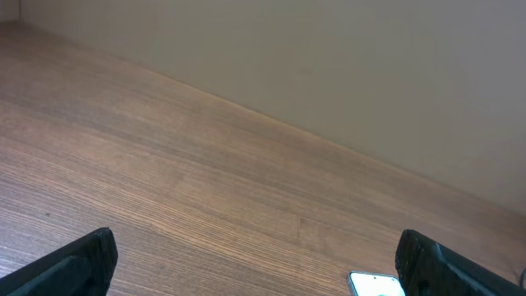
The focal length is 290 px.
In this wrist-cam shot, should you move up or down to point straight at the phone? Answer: Down.
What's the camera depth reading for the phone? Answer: 32.2 cm.
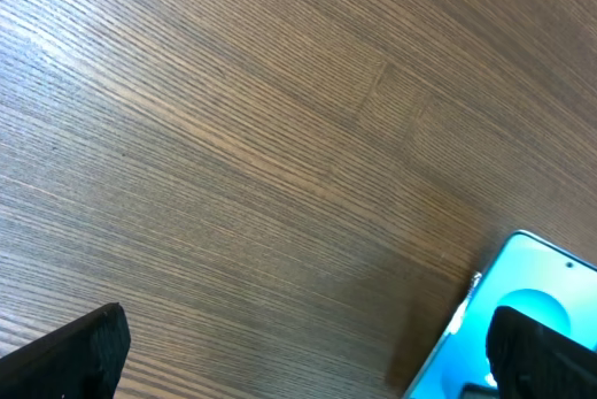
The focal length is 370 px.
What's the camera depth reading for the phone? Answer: 21.5 cm.
